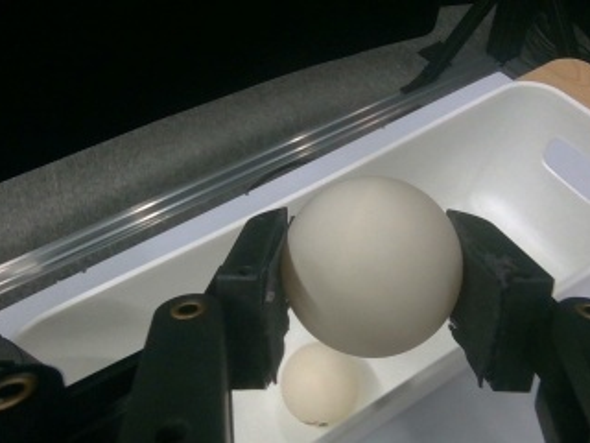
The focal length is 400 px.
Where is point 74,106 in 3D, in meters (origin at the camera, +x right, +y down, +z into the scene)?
(-0.552, -0.291, 1.050)

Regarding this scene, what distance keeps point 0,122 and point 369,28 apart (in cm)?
98.7

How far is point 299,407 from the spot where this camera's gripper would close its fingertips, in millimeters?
125

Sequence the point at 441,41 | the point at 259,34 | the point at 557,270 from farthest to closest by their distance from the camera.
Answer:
the point at 441,41, the point at 259,34, the point at 557,270

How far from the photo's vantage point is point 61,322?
0.568 feet

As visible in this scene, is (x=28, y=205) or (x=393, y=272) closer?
(x=393, y=272)

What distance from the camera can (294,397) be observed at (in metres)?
0.203

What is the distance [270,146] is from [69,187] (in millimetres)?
614

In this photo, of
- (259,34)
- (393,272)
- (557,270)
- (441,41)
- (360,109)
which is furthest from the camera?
(441,41)

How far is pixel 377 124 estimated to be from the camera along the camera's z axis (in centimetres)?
117.3

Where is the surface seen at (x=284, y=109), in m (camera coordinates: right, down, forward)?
(-0.029, -0.360, 1.297)

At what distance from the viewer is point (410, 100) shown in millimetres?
1187

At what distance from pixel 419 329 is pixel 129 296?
0.140 metres

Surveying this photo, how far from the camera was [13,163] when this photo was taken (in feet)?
3.665

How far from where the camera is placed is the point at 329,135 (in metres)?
1.171

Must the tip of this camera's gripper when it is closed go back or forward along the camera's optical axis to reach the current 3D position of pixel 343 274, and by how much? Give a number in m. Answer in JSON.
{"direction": "back", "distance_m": 0.031}

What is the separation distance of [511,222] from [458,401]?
0.391ft

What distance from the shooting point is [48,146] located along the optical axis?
1115mm

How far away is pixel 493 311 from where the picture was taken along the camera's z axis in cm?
7.1

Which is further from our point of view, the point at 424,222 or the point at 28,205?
the point at 28,205

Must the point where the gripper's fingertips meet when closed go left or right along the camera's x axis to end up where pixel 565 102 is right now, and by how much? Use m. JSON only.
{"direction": "right", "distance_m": 0.117}

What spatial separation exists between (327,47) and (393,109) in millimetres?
266

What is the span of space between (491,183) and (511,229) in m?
0.033

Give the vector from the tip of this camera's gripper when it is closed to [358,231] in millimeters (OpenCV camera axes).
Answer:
(-5, -4, -30)

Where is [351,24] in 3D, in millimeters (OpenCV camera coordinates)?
(161, -555, 1118)

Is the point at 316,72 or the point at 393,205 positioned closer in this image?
the point at 393,205

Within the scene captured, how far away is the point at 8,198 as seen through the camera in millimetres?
1252
